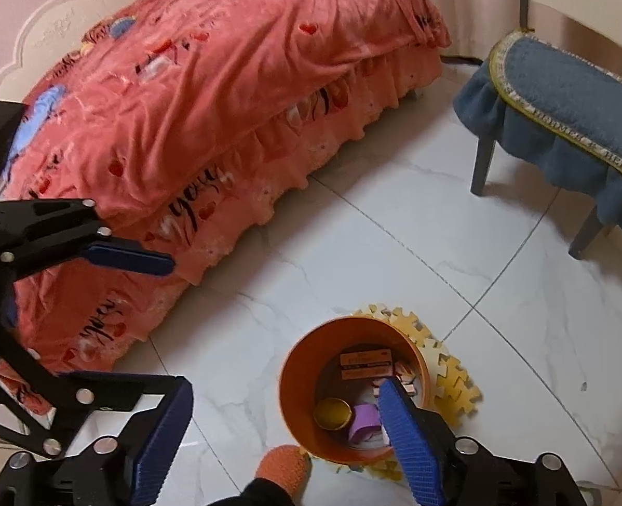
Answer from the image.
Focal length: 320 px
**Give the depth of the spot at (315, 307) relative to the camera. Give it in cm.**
84.2

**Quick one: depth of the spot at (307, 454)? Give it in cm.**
66.2

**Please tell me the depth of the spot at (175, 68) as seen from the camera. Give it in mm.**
587

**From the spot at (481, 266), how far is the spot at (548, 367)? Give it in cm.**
31.9

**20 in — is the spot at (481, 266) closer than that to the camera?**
no

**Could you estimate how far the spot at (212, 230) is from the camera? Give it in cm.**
83.7

